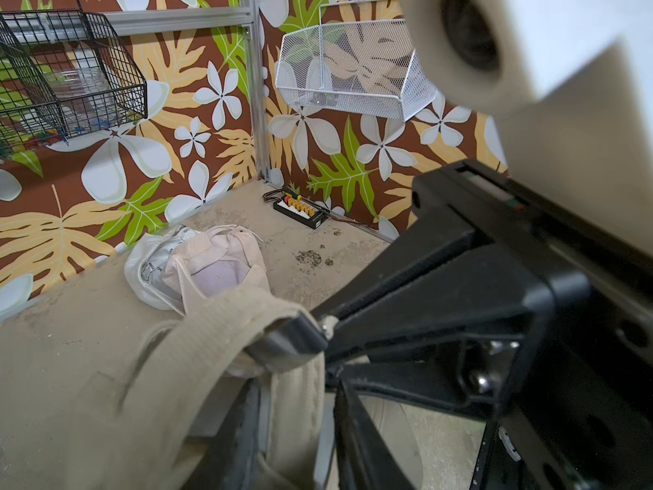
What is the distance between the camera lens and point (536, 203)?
9.5cm

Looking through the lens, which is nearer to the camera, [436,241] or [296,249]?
[436,241]

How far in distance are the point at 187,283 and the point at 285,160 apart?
53.2 cm

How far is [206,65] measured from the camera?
2.004 feet

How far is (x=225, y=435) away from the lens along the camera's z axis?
0.222 ft

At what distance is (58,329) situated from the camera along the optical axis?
0.43m

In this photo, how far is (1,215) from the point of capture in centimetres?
41.1

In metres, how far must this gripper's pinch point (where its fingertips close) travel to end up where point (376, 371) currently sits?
0.03

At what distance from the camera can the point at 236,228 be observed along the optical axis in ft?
1.98

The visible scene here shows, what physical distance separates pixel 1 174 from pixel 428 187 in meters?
0.64

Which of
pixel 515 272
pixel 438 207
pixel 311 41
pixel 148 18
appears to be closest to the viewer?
pixel 515 272

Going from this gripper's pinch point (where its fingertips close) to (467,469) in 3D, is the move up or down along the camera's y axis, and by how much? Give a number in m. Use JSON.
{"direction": "down", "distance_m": 0.208}

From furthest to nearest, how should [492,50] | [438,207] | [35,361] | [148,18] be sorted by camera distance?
1. [148,18]
2. [35,361]
3. [438,207]
4. [492,50]

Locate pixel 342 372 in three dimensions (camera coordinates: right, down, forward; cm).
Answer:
(0.5, 4.2, 10.0)

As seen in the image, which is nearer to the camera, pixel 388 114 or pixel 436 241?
pixel 436 241

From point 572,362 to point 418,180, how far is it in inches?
2.85

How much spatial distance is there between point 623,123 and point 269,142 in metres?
0.86

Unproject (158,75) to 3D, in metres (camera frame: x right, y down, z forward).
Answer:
(-0.351, -0.331, 0.532)

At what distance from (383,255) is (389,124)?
55.6 cm

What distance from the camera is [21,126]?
391mm

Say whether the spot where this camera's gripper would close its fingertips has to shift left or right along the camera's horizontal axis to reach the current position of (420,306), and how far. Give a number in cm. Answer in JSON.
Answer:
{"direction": "right", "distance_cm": 3.6}

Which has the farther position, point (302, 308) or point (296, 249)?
point (296, 249)

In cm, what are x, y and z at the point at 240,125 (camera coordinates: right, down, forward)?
(-24.9, -32.1, 76.0)

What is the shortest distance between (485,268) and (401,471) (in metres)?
0.05

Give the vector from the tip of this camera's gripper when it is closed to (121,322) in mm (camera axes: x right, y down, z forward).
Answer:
(-352, 79, 355)

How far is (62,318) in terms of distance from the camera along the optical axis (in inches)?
17.48

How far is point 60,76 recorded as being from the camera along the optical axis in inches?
14.65
